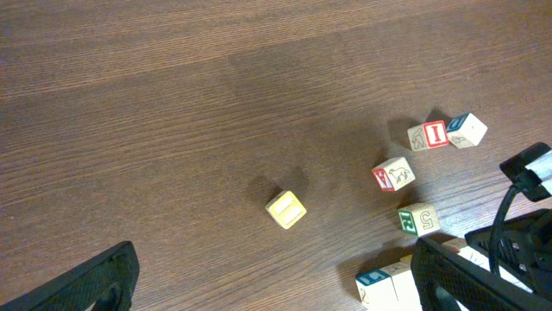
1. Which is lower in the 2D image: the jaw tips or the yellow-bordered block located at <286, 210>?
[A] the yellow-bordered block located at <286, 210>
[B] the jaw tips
B
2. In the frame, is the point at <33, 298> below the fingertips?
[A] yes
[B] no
A
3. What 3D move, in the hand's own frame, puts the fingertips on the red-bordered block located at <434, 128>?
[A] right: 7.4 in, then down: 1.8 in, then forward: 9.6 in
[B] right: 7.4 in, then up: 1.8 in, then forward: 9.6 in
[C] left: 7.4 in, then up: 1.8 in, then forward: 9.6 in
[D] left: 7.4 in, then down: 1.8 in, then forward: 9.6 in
A
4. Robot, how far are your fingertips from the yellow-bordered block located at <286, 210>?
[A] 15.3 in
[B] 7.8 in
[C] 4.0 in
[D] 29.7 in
B
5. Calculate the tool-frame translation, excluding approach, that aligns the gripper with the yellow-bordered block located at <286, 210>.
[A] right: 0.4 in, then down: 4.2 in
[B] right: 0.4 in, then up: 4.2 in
A
